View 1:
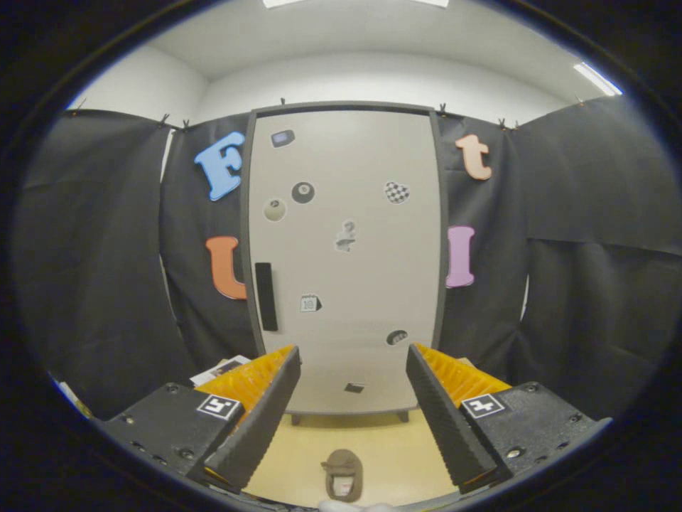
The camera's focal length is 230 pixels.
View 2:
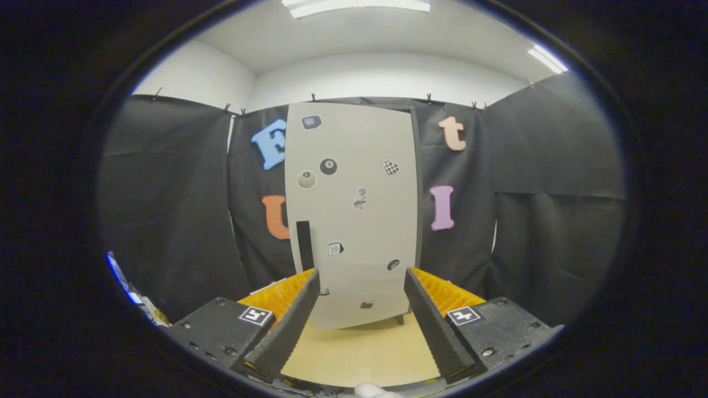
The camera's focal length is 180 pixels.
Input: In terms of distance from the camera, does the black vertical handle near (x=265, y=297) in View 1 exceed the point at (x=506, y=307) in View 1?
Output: no
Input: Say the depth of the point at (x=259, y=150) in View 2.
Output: I'd say 103.4 cm.
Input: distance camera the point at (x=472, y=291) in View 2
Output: It's about 108.9 cm away.
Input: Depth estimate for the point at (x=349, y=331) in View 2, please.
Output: Close to 57.8 cm.
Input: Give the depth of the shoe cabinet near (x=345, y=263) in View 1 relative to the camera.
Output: The depth is 41.5 cm.
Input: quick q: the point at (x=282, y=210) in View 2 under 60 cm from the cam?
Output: no
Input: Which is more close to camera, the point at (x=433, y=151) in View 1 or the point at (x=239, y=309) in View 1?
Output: The point at (x=433, y=151) in View 1 is nearer.
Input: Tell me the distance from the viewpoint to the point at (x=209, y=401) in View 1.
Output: Roughly 6.3 cm from the viewpoint.
